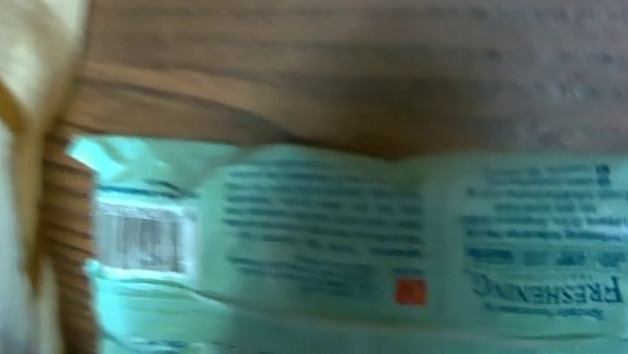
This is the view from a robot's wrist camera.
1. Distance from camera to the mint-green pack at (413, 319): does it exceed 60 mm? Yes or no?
yes
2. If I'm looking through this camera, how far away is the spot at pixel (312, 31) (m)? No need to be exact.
approx. 0.12 m
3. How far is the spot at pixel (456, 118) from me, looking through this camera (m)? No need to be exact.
approx. 0.11 m
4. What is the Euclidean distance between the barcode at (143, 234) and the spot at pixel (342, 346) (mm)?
approx. 56 mm
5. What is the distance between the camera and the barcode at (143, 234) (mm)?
approx. 127 mm
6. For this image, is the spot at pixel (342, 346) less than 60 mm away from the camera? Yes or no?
no
